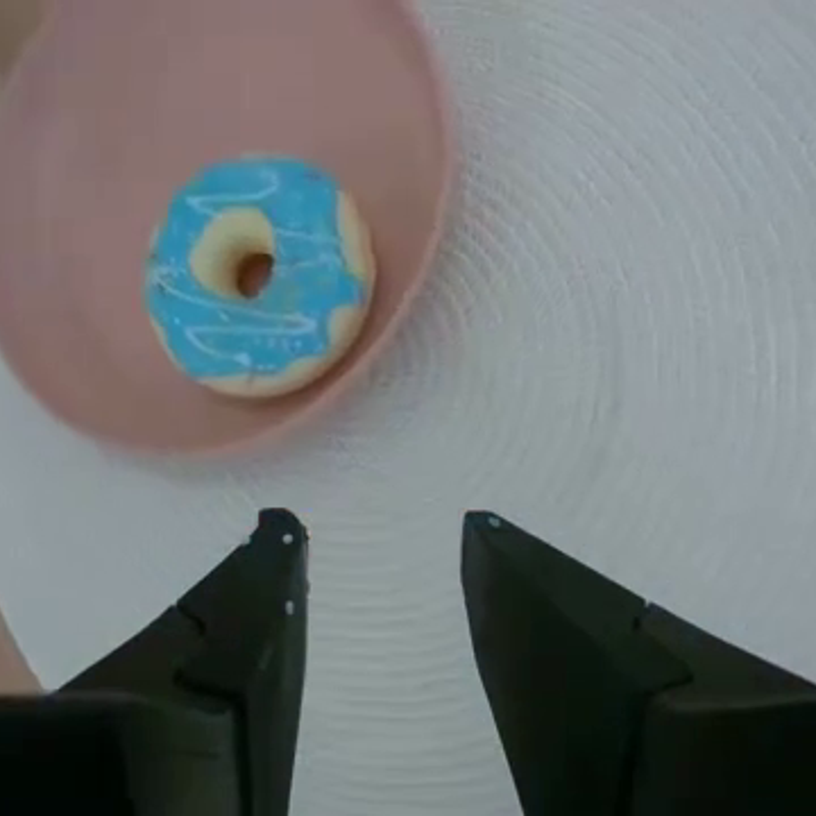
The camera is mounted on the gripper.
Would the robot find the blue-iced donut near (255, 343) too wide for its fingers, which open to 0.056 m?
A: Yes
B: No
A
which direction does the pink plate near (164, 87) have to move sideways to be centered in the pic?
A: left
B: right
B
In the image, is the blue-iced donut down or up with respect to the pink plate near (164, 87)?
A: up
B: down
B
In this wrist photo, which way must the blue-iced donut be shifted sideways to sit at the horizontal centre?
A: left
B: right
B
